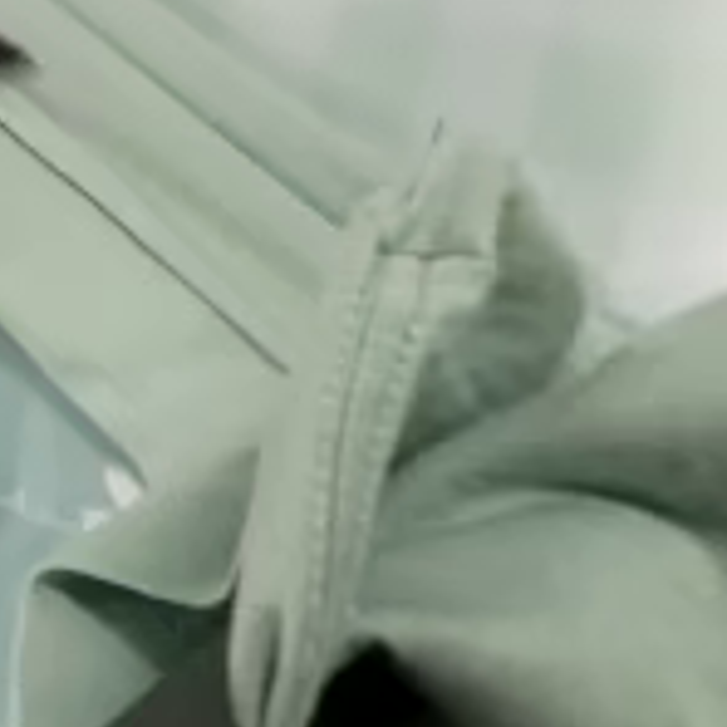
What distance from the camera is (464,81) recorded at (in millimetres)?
384

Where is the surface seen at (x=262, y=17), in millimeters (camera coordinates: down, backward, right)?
(-123, -406, -36)

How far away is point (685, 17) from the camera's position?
361mm

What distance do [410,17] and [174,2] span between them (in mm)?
91

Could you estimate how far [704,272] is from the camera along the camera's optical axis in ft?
1.197

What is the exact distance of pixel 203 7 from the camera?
0.413m

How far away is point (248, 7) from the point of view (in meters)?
0.408

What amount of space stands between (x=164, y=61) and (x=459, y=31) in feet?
0.368

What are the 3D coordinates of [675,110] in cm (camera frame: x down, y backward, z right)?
(-7.8, -36.4, 9.6)

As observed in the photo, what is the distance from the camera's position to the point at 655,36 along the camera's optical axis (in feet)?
1.194

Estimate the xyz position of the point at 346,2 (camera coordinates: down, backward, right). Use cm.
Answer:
(-12.4, -39.5, -0.6)

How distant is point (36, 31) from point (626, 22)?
0.727 feet

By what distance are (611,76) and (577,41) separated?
16 mm

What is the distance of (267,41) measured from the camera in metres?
0.406

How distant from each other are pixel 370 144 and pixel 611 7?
88 mm

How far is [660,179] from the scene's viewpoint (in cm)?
36.7

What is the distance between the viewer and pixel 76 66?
43.3 centimetres

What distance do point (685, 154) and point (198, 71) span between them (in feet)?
0.569
